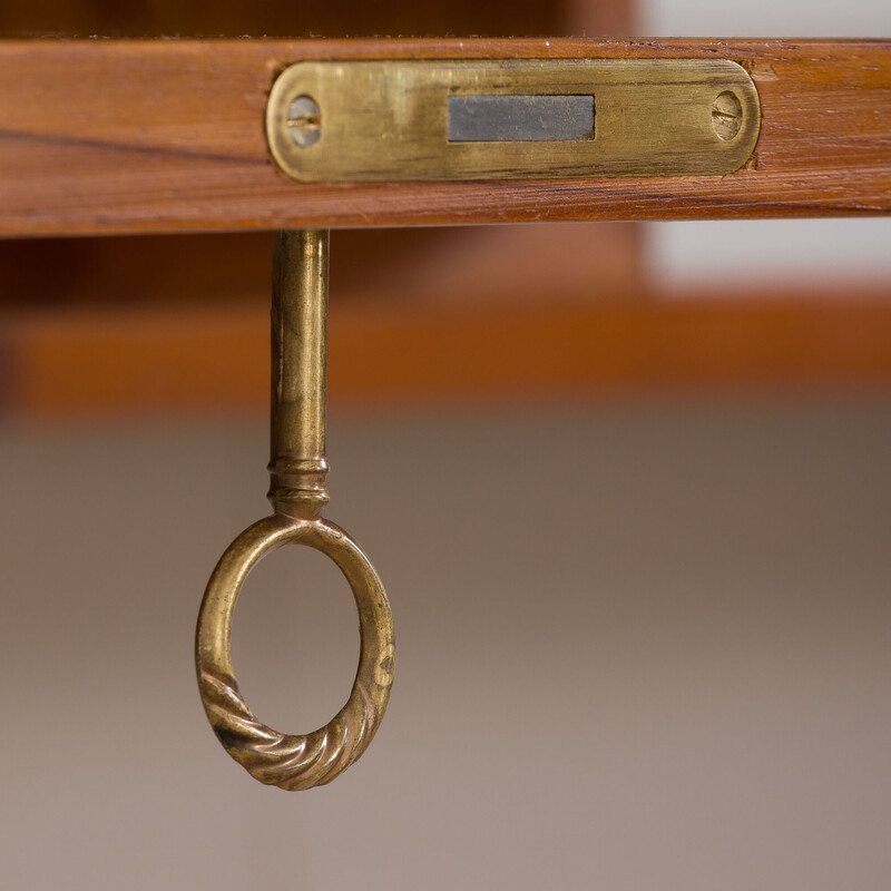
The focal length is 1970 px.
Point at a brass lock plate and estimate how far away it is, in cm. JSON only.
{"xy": [510, 119], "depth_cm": 21.2}
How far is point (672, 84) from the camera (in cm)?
21.6
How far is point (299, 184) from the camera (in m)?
0.21
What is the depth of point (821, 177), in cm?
22.1
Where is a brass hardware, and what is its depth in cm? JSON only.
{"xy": [306, 530], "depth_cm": 24.5}
